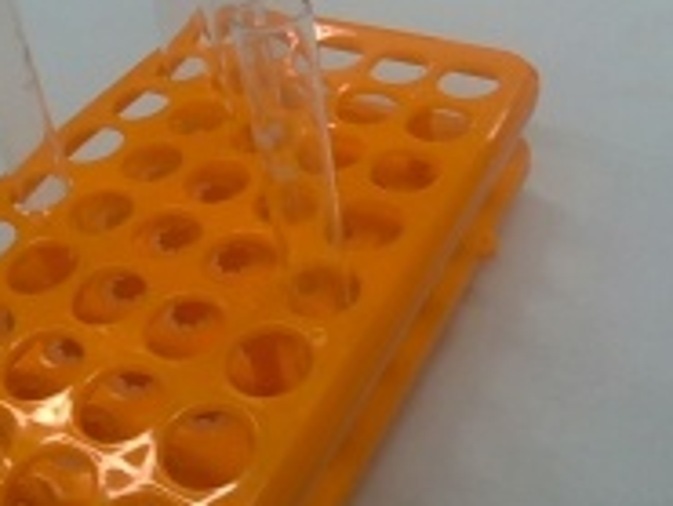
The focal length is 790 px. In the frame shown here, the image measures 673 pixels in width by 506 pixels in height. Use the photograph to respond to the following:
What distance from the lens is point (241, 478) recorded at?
148 millimetres

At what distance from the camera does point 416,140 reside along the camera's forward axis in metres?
0.22

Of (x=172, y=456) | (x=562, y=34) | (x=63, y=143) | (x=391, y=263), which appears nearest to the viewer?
(x=172, y=456)

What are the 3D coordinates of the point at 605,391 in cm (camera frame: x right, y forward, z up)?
(6.9, 21.3, -3.6)

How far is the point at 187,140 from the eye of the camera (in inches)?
8.84

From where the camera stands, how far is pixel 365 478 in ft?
0.66

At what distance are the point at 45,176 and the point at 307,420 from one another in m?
0.10

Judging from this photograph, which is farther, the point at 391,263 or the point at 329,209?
the point at 391,263

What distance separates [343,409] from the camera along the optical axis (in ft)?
0.54

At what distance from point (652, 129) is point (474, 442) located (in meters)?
0.14

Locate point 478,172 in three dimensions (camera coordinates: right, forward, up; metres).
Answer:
(0.036, 0.208, 0.021)

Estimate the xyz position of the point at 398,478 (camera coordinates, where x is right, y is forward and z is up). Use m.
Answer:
(0.015, 0.201, -0.055)

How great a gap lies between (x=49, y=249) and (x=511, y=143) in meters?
0.13

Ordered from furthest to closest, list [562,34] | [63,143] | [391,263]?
1. [562,34]
2. [63,143]
3. [391,263]

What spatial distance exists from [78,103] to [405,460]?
8.55 inches

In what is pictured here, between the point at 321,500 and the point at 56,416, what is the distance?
0.06m

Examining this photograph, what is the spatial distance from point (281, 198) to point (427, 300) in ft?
0.22

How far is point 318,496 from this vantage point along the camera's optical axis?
6.89 inches

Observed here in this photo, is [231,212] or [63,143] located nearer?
[231,212]

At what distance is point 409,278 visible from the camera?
0.18 m

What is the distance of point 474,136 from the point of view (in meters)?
0.21

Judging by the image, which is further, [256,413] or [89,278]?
[89,278]

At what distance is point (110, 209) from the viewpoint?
0.696 ft
